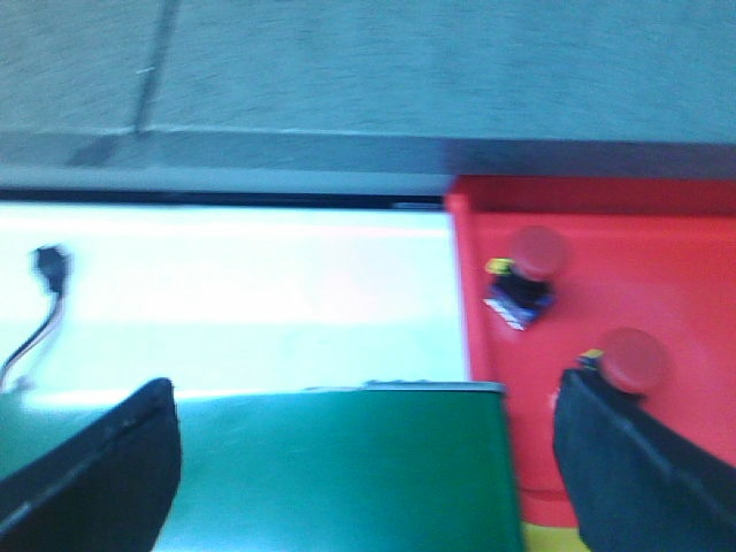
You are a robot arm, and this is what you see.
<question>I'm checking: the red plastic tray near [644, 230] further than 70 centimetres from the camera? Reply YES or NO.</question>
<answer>NO</answer>
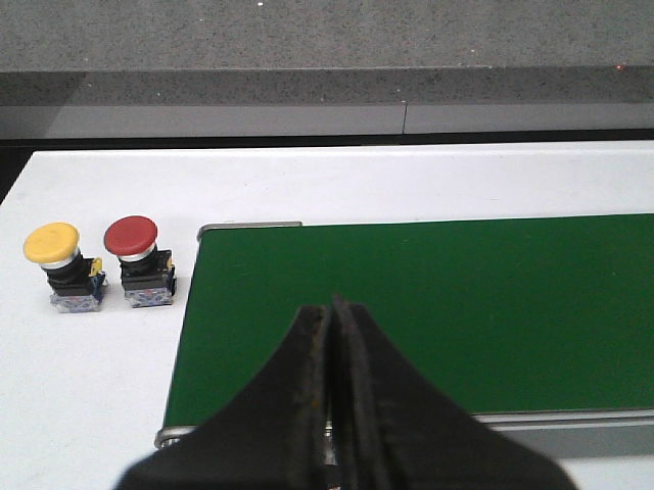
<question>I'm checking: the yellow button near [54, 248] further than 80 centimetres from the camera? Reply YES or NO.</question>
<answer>NO</answer>
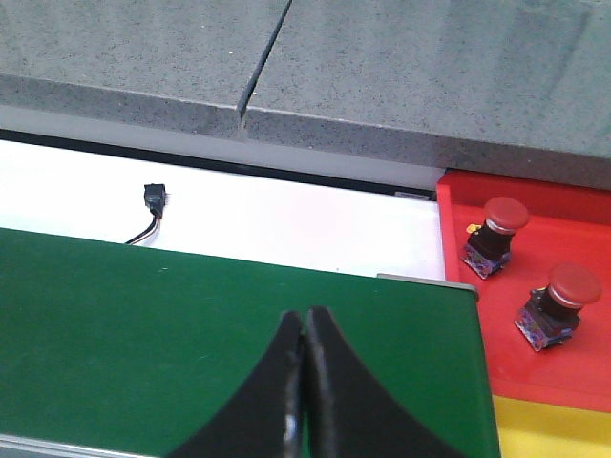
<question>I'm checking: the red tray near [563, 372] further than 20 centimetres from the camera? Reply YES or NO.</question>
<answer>YES</answer>
